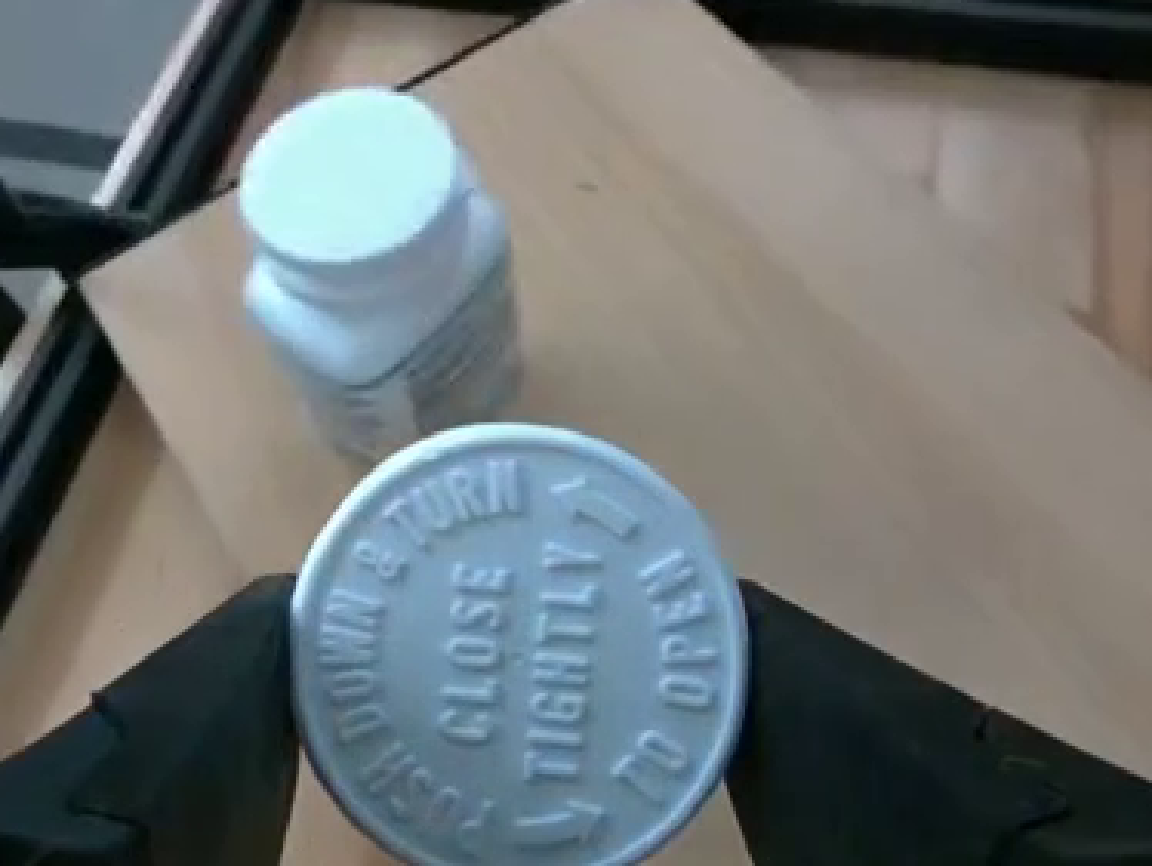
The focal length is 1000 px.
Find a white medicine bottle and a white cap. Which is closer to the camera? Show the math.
White medicine bottle: pixel (380, 281), depth ≈ 17.1 cm
White cap: pixel (519, 645), depth ≈ 9.3 cm
Compare the depths: 9.3 < 17.1
Closer: white cap
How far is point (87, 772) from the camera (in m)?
0.063
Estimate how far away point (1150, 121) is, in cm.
29.4
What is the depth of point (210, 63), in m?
0.344
